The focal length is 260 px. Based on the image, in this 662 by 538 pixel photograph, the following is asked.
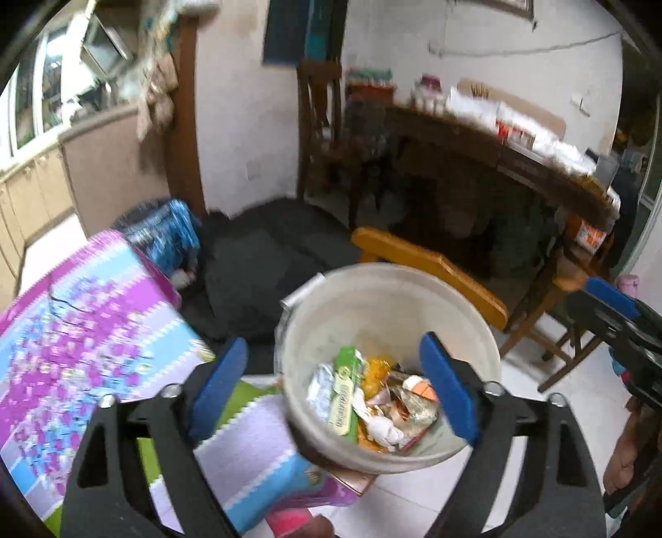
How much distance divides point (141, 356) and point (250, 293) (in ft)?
1.909

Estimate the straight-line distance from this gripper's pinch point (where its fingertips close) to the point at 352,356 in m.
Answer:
0.269

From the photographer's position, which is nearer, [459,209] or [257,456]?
[257,456]

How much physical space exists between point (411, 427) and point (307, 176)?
148.7 centimetres

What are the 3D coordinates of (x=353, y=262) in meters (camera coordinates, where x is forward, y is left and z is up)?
(0.958, -0.074, 0.042)

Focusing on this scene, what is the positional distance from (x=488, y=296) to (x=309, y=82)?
1412 mm

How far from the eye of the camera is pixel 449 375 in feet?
0.266

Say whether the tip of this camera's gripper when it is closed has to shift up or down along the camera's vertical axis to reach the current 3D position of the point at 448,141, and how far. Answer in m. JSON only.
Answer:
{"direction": "up", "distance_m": 0.349}

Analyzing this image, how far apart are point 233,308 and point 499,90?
186.6 centimetres

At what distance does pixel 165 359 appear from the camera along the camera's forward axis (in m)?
0.220

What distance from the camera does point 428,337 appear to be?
0.105 m

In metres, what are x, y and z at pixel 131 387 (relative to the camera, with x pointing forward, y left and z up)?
(0.184, 0.213, -0.121)

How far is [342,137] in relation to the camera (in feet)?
4.933

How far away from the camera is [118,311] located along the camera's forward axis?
24.8 cm

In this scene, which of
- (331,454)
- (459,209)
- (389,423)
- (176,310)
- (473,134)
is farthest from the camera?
(459,209)

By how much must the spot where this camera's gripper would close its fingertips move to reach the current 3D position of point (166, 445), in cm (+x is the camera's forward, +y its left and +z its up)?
(-8.7, 4.3, -1.0)

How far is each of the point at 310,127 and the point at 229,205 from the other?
2.167ft

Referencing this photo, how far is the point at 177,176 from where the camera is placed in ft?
3.173

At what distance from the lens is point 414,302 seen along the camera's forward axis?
13.83 inches

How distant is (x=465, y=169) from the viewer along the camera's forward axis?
2.045 feet

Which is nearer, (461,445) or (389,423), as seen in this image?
(461,445)

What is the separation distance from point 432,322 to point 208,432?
334 millimetres

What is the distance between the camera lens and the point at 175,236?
0.797 m

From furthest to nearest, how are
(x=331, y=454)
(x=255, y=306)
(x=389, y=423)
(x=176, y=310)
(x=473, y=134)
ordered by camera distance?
(x=255, y=306)
(x=473, y=134)
(x=389, y=423)
(x=176, y=310)
(x=331, y=454)

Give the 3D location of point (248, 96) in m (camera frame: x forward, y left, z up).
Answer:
(0.913, 0.392, 0.818)

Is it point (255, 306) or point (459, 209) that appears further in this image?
point (459, 209)

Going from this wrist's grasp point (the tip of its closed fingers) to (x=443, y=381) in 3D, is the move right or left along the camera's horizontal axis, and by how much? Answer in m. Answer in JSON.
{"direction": "right", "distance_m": 0.043}
